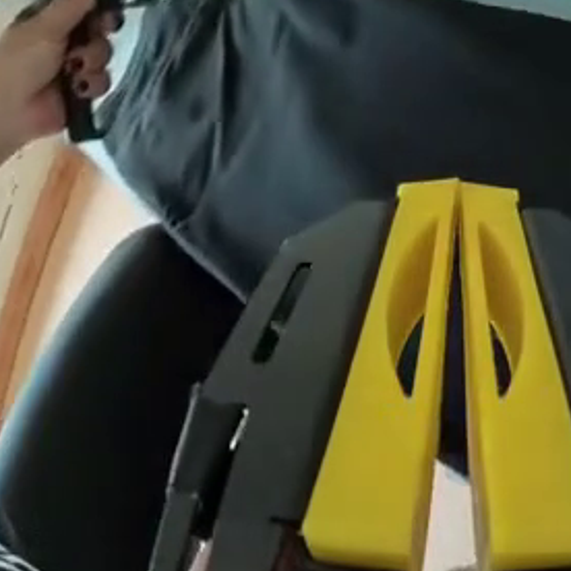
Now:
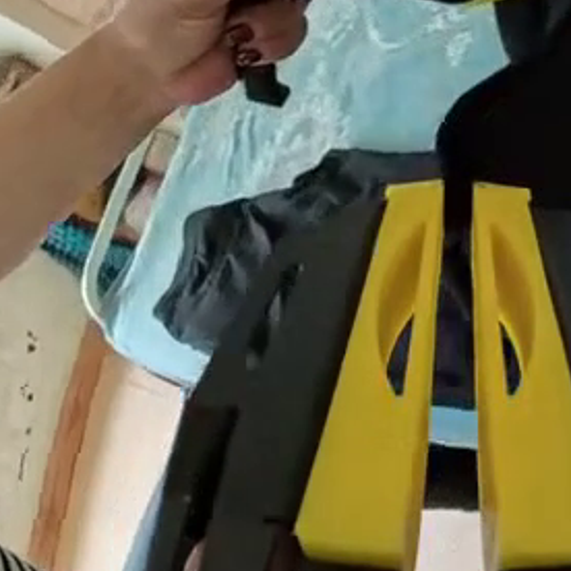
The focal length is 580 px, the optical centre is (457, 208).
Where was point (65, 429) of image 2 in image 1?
[49, 193]
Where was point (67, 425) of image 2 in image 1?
[52, 189]
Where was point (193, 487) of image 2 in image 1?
on the gripper
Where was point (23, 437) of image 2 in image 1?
[6, 199]
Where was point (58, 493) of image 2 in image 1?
[37, 256]
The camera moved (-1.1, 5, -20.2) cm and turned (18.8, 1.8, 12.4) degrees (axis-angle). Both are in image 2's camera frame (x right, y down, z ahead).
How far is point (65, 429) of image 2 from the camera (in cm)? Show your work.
In image 1: (49, 193)
Lens distortion: too large to triangulate
Depth by eye ≈ 280.8 cm
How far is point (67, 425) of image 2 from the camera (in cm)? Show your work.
In image 1: (52, 189)
Lens distortion: too large to triangulate
Depth by eye ≈ 282.2 cm
